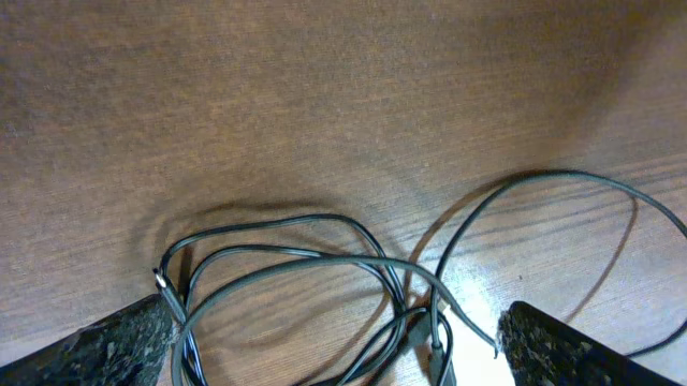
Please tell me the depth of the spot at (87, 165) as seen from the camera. 5.7 inches
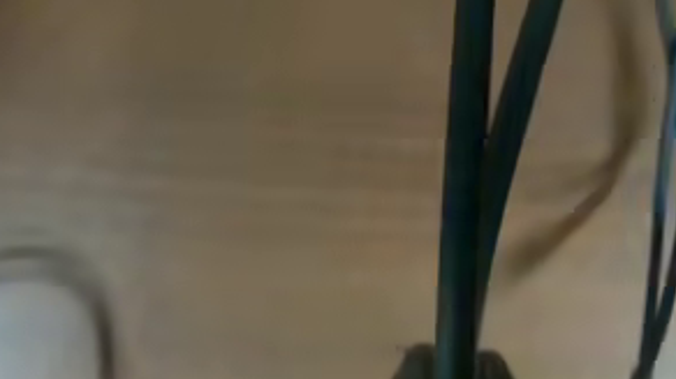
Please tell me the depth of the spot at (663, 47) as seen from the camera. 9.3 inches
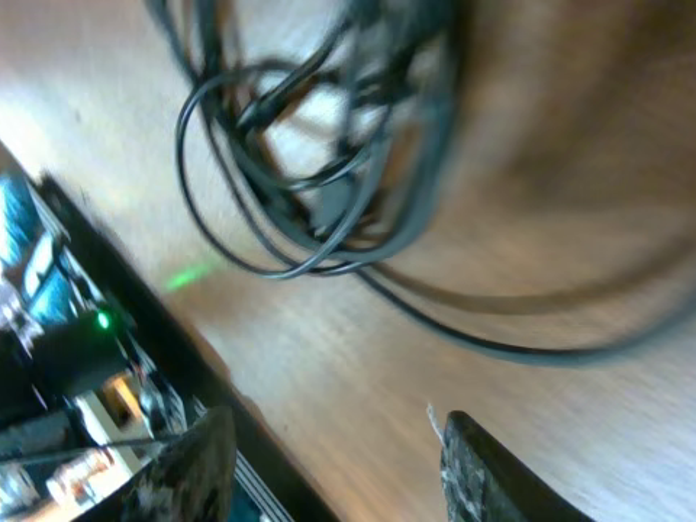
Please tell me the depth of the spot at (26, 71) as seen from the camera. 14.4 inches
